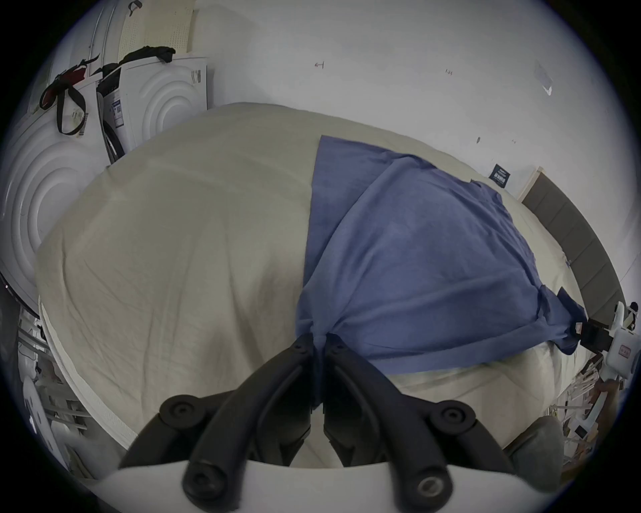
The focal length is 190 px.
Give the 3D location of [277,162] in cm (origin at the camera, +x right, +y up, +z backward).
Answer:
(-7.6, 16.6, -30.1)

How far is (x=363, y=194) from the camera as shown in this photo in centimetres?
25.3

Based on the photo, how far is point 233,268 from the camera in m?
0.166

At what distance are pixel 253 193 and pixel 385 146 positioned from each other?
46.7 cm

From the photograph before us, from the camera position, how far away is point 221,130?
0.405 m

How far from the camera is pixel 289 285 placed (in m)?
0.166

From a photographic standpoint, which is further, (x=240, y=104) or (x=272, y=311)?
(x=240, y=104)

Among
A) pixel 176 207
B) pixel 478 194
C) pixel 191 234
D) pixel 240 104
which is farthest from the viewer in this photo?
pixel 240 104

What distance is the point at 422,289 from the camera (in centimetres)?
17.9

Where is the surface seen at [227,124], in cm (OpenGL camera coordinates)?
(-29.0, 41.6, -44.9)

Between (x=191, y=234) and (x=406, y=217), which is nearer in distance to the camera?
(x=191, y=234)

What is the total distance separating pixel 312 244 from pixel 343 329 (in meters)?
0.091

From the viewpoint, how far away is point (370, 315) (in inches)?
6.02

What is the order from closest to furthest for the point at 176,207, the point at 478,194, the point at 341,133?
1. the point at 176,207
2. the point at 478,194
3. the point at 341,133

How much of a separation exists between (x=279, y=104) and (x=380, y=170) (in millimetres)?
876

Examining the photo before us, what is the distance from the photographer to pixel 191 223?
19.0cm

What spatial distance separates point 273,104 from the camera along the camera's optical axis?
2.598 feet

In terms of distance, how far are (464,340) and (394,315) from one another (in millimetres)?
90

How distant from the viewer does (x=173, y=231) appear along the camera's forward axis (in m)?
0.179

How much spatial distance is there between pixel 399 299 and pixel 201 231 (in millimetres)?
221

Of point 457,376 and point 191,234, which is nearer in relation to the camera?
point 457,376

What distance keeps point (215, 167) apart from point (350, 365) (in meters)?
0.342

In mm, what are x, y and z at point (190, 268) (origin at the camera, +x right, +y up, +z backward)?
(-128, -10, -157)
